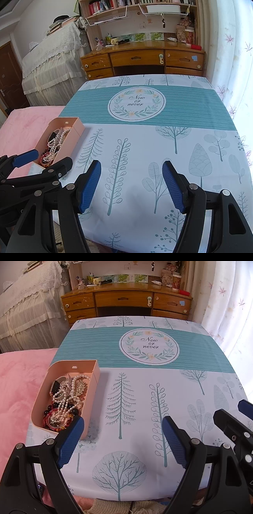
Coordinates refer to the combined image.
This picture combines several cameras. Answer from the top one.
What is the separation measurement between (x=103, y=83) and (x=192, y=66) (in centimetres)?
79.7

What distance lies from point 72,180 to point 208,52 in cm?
116.7

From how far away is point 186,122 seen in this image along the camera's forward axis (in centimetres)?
32.1

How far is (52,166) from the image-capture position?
0.114m

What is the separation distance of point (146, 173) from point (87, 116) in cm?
29.8

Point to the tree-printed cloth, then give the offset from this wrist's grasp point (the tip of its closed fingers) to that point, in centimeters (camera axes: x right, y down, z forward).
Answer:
[165, 136], offset (9.6, -1.8, 17.6)

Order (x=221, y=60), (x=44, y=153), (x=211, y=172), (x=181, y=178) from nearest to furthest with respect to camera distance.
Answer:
(x=181, y=178), (x=211, y=172), (x=44, y=153), (x=221, y=60)

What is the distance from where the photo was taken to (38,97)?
63.89 inches

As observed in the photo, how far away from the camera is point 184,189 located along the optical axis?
0.221 feet

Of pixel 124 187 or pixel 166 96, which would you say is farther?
pixel 166 96

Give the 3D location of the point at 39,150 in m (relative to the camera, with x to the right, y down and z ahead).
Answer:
(-0.295, 0.076, 0.323)

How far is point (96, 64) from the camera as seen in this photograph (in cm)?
111.4

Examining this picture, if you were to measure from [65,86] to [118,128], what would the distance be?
1329 mm

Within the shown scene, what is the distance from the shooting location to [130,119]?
36.9 cm

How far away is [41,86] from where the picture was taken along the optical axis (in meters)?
1.401

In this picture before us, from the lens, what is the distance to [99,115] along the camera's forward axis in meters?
0.415

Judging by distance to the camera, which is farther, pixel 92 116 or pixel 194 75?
pixel 194 75

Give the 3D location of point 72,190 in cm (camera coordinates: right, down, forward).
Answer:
(-3.8, 4.3, 6.8)
